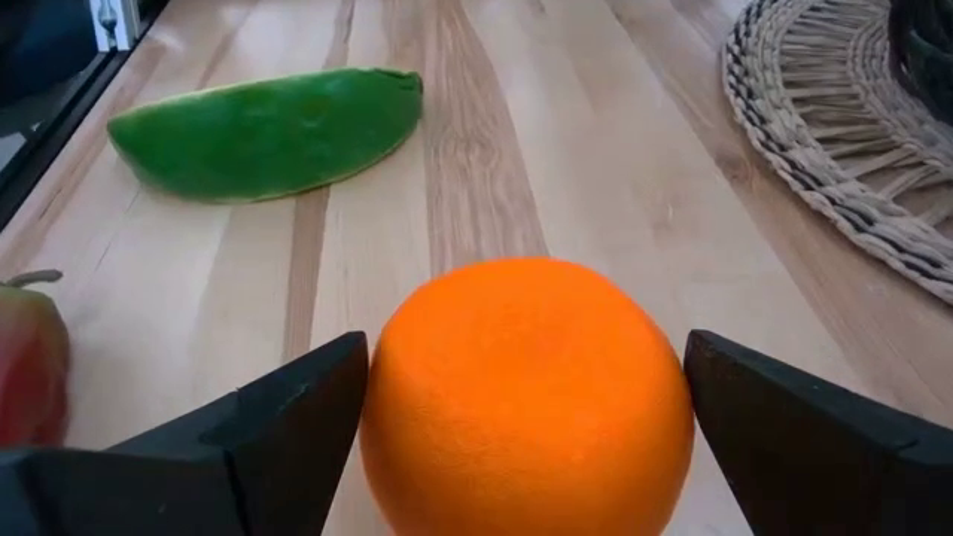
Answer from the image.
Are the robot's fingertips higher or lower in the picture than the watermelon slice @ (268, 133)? lower
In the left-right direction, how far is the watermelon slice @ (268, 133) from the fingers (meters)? left 0.098 meters
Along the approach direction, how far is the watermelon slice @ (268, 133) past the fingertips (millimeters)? 111 millimeters
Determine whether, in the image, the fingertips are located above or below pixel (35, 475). above
